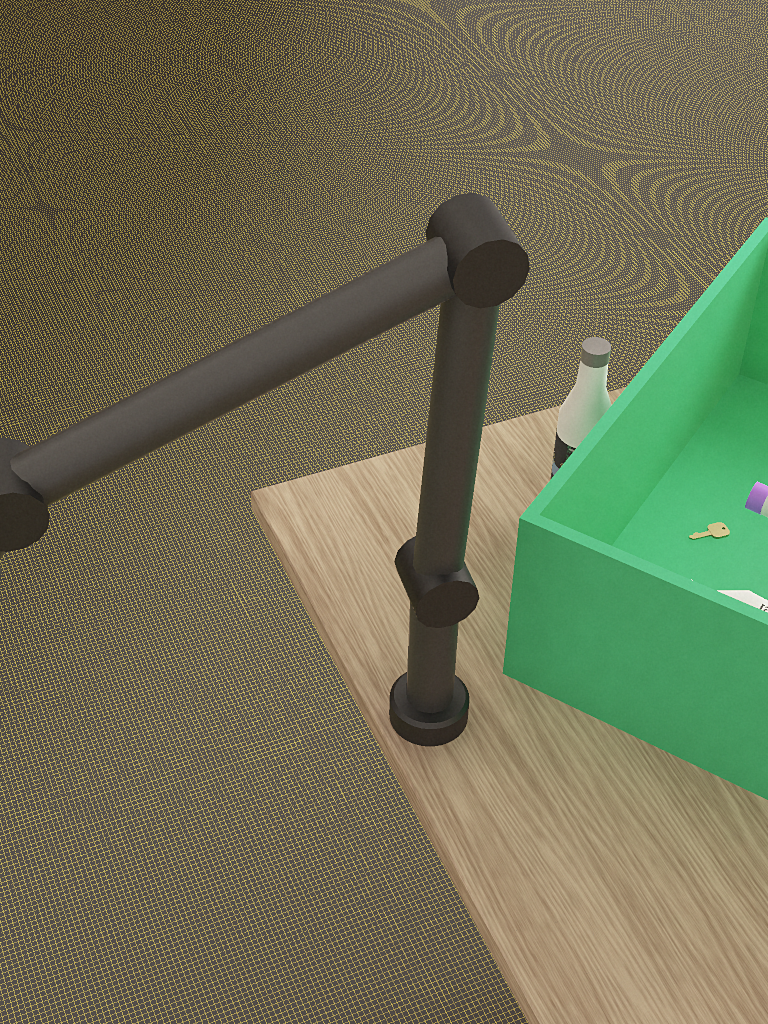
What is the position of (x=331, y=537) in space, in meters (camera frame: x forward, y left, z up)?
(1.678, 0.058, -0.028)

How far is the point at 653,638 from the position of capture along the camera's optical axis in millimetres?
1386

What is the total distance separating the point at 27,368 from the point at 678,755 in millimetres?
2132

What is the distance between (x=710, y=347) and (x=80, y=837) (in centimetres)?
129.1

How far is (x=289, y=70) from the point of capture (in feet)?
13.833

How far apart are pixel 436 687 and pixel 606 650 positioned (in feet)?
0.539

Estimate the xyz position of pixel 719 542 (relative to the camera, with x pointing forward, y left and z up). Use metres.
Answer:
(1.678, -0.372, -0.034)

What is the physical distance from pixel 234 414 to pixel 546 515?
180.3 centimetres

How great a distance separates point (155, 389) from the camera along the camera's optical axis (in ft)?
3.694

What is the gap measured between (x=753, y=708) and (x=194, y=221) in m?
2.580

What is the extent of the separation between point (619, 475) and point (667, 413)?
0.396 feet

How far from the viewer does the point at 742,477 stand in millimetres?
1756

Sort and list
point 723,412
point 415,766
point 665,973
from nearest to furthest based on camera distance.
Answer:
1. point 665,973
2. point 415,766
3. point 723,412

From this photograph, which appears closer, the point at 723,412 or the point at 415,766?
the point at 415,766

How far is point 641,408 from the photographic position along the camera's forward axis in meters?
1.557

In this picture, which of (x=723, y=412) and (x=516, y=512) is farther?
(x=723, y=412)

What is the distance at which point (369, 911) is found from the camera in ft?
7.556

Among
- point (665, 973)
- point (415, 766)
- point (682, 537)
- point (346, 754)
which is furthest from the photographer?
point (346, 754)

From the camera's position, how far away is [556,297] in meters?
3.459

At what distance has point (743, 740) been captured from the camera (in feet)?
4.599

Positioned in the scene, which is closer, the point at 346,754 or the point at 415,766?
the point at 415,766

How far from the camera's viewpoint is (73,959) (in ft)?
7.340

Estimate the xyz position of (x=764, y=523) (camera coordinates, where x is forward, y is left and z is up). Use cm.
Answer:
(170.1, -42.7, -1.3)
